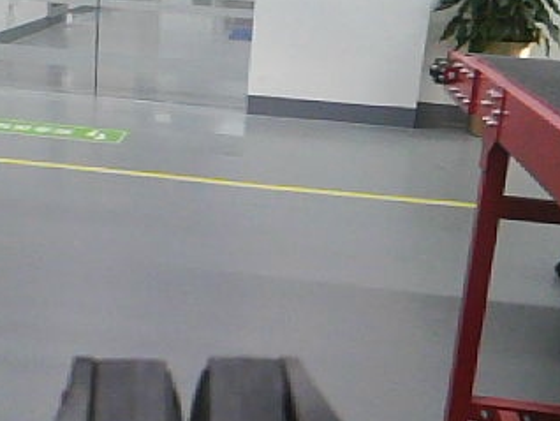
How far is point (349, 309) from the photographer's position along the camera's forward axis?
2.43 metres

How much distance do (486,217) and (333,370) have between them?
61.9cm

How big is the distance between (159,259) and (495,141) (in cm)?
129.0

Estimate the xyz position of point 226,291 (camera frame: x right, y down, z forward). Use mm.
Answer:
(-151, 230, 2453)

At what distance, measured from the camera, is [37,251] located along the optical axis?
102.11 inches

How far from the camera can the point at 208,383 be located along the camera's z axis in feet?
0.38

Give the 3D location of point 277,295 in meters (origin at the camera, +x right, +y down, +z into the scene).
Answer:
(-0.008, 0.239, 2.465)

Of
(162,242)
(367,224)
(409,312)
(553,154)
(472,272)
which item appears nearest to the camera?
(553,154)

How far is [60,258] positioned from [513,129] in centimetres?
150.3

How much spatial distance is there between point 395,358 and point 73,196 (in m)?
1.45

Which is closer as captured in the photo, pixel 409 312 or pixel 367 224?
pixel 409 312

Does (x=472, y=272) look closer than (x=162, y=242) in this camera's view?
Yes

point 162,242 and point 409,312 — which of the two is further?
point 162,242

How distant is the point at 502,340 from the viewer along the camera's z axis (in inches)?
92.77

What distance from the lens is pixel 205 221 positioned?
9.885 ft

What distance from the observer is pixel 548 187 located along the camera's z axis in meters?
1.27

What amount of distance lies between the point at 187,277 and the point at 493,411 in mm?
1046

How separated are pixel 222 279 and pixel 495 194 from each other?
1.06 metres

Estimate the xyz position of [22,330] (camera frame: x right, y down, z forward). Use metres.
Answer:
(-0.637, 0.298, 2.100)

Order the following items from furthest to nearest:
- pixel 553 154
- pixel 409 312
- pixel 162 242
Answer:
1. pixel 162 242
2. pixel 409 312
3. pixel 553 154

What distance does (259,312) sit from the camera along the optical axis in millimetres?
2341

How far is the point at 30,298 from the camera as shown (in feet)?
7.46

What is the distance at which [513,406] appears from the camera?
5.742ft
